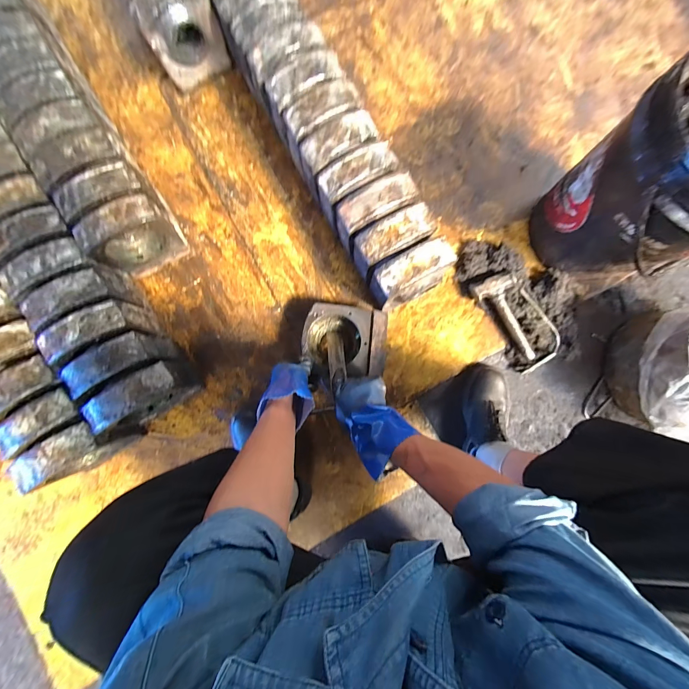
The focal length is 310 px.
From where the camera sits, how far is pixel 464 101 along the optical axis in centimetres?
83.2

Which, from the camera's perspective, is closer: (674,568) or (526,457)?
(674,568)

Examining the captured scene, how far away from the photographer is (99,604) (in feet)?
0.887

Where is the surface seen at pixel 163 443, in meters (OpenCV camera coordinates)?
(-0.436, 0.238, 0.759)

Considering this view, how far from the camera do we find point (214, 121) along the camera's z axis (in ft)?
2.681

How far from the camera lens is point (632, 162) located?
505mm

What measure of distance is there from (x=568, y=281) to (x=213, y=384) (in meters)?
0.898

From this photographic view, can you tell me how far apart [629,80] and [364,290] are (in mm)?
912

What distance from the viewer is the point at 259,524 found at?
0.324 meters

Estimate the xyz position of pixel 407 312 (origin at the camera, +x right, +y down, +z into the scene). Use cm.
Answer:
(16.0, -8.1, 79.5)

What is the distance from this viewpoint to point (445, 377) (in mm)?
783

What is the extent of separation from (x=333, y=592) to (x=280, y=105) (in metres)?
0.816

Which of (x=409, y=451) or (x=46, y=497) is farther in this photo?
(x=46, y=497)

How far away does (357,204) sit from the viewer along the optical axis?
630mm

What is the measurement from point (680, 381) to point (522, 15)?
99.7 cm

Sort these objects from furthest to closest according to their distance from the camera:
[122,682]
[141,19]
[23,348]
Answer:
[141,19] > [23,348] > [122,682]

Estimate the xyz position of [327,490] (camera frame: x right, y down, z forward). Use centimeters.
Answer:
(-4.1, 35.6, 76.7)

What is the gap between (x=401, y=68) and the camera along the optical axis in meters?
0.840

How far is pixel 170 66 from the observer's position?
733 millimetres

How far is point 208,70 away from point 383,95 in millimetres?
447

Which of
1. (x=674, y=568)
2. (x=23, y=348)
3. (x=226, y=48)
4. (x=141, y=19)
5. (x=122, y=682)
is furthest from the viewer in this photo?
(x=226, y=48)

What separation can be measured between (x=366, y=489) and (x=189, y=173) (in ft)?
3.006

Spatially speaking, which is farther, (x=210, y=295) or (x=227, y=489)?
(x=210, y=295)
